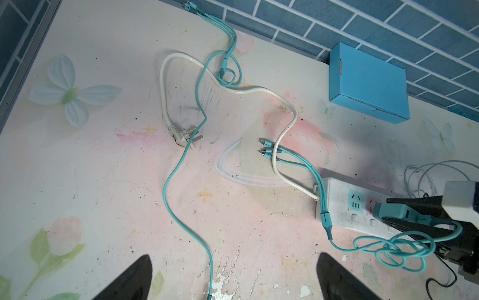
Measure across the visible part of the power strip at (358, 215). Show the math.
Real size: about 7.7 cm
Endpoints: (355, 230), (366, 188)
Size in pixels = sqrt((366 - 355)^2 + (230 - 188)^2) = 43 px
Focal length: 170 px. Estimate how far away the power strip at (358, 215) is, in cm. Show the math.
Depth = focal length * real size / size in pixels = 170 * 7.7 / 43 = 30.4 cm
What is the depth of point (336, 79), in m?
0.36
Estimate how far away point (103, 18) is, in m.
0.29
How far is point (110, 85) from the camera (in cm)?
27.3
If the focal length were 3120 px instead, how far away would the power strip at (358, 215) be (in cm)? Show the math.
Depth = focal length * real size / size in pixels = 3120 * 7.7 / 43 = 558.7 cm
